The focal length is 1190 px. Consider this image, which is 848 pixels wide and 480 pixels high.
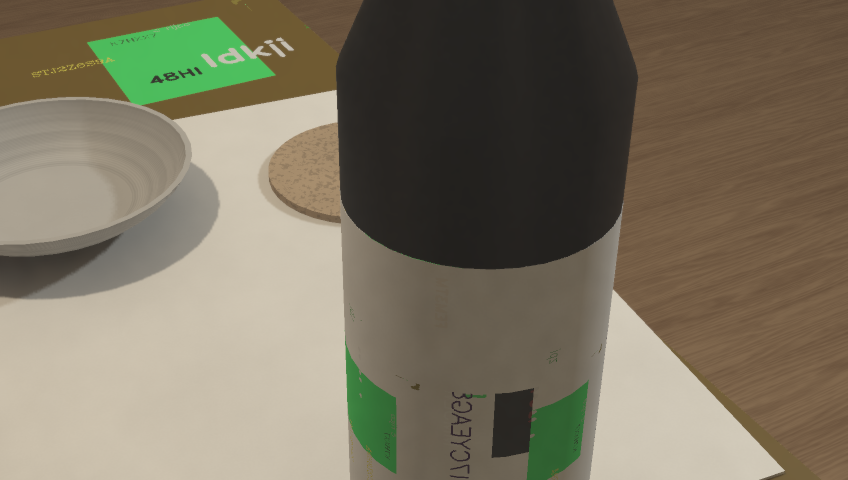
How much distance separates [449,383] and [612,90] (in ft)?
0.287

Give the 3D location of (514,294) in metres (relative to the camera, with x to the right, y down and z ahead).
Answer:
(0.022, 0.013, 0.294)

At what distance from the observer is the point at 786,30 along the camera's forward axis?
2447 millimetres

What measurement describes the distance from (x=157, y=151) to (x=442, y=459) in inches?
12.95

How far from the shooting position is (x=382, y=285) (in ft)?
0.997

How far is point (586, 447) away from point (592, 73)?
0.405 feet

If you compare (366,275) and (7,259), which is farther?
(7,259)

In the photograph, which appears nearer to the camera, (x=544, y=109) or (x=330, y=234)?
(x=544, y=109)

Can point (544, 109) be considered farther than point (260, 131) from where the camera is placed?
No

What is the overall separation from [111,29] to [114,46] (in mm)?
27

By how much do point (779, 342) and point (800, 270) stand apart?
0.183 meters

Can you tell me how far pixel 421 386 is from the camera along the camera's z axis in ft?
1.030

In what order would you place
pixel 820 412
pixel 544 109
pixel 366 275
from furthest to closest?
pixel 820 412 > pixel 366 275 > pixel 544 109

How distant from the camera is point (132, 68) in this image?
2.367 feet

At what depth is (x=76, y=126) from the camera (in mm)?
624

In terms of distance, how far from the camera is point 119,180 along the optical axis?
0.602 metres

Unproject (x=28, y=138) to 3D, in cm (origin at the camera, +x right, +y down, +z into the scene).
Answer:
(-20.6, -5.3, 61.8)

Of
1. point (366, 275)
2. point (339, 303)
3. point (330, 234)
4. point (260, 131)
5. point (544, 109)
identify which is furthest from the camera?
point (260, 131)

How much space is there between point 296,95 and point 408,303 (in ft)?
1.351

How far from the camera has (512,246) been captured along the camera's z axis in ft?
0.937

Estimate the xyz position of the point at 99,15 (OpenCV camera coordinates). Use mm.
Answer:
(-677, -468, 2478)

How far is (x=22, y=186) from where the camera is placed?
597mm

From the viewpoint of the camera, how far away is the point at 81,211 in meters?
0.578
